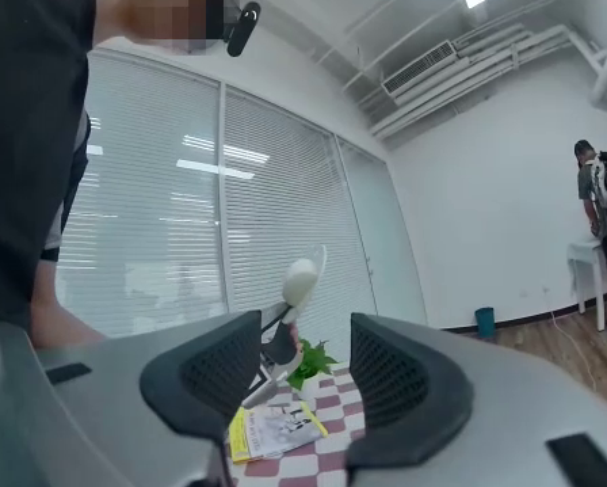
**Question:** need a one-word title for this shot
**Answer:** Workspace

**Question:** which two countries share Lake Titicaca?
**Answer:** Peru and Bolivia share Lake Titicaca.

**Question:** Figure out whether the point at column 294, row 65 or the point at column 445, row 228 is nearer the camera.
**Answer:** The point at column 294, row 65.

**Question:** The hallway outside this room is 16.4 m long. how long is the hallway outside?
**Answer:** 16.4 m

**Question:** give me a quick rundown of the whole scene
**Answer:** A gripper with two dark textured fingers points at a table with a checkered covering, a yellow-edged printed item and a leafy green plant, with another gripper holding a white object nearby. Behind it are glass panels, a white wall and exposed ceiling pipes. One person is close by on the left and another stands at the far right with a backpack.

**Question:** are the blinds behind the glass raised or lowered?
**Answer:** The blinds are lowered.

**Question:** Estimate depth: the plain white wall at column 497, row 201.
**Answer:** Around 1.7 meters.

